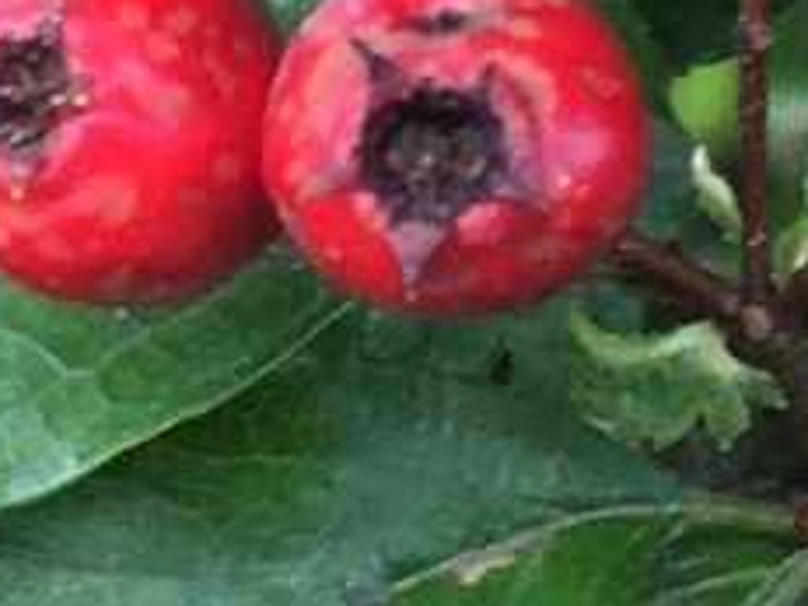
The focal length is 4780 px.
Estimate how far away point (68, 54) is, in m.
0.138
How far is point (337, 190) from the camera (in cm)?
13.1
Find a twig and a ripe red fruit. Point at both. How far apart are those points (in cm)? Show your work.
Twig: pixel (760, 1), depth ≈ 13.9 cm
Ripe red fruit: pixel (456, 134), depth ≈ 13.1 cm
Gap across the image ≈ 1.0 cm
Depth gap = 13.9 − 13.1 = 0.8 cm
Straight-line distance = √(gap across the image² + depth gap²) = √(1.0² + 0.8²) = 1.3 cm
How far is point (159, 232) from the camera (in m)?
0.138
